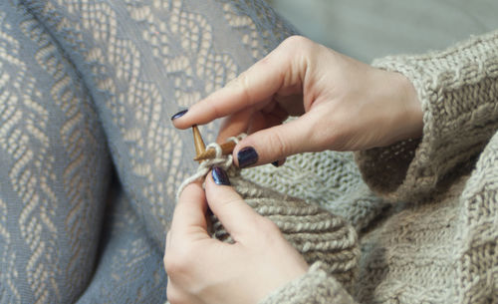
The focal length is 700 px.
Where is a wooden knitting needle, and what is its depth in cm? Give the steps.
Position in the image: (212, 152)
Edges: (193, 158), (235, 144)
Apparent size = √((235 − 193)² + (158 − 144)²) = 44 px
Real size ≈ 2.8 cm
Distance from the camera = focal length × real size / apparent size = 700 × 2.8 / 44 = 44.5 cm
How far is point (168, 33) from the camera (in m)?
0.555
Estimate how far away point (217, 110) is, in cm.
44.8
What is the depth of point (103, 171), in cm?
58.4
